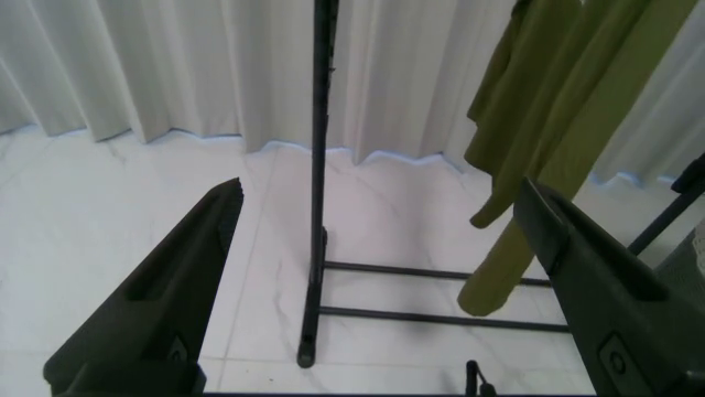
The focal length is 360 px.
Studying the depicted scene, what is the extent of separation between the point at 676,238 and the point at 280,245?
1393mm

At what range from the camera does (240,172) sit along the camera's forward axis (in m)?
1.253

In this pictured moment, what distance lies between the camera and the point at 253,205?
45.50 inches

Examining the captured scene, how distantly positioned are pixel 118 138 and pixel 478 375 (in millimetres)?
1417

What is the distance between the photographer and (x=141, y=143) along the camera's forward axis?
1314 mm

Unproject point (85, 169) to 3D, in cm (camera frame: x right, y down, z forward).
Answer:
(-89.9, -10.8, 118.8)

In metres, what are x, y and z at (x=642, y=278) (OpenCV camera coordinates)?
(0.113, 0.030, 0.139)

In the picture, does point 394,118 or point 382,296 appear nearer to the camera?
point 382,296

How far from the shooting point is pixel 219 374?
77.5 cm

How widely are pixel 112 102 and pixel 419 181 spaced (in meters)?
1.135

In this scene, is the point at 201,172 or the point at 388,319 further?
the point at 201,172

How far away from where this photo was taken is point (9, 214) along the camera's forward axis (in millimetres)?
1026

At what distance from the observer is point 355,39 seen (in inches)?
44.93

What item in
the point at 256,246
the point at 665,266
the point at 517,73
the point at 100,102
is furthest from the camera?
the point at 100,102

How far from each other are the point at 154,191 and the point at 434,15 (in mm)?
1038

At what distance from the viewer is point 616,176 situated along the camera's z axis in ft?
4.939

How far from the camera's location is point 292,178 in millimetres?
1286

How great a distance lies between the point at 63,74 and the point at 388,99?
107.3 centimetres

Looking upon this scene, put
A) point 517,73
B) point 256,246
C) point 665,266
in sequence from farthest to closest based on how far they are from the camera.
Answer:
point 256,246 > point 665,266 > point 517,73

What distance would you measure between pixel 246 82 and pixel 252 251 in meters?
0.580

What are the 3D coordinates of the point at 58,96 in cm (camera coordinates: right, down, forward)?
(-101.6, -36.3, 121.8)

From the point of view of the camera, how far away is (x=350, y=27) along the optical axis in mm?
1119
